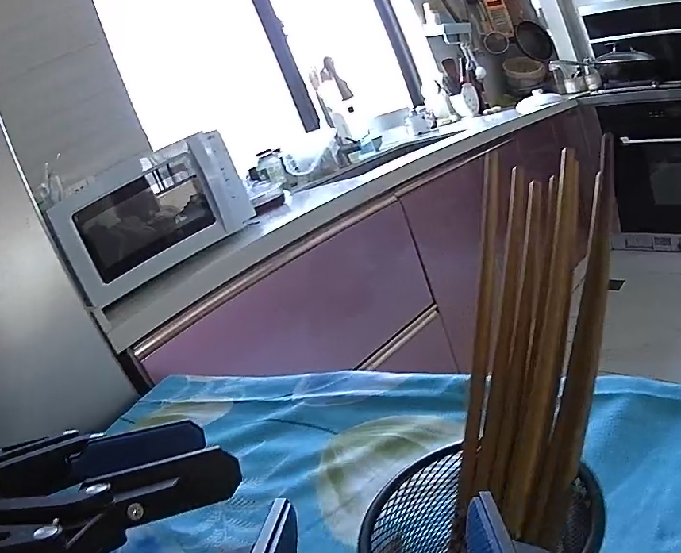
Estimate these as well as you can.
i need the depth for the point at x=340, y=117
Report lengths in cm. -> 171.9 cm
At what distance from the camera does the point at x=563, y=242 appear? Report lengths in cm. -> 16.5 cm
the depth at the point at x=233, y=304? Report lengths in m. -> 0.900 m
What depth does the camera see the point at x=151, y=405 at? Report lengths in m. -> 0.604 m
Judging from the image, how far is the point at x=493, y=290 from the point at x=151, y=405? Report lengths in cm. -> 54.7 cm
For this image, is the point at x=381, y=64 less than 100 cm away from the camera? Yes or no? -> no
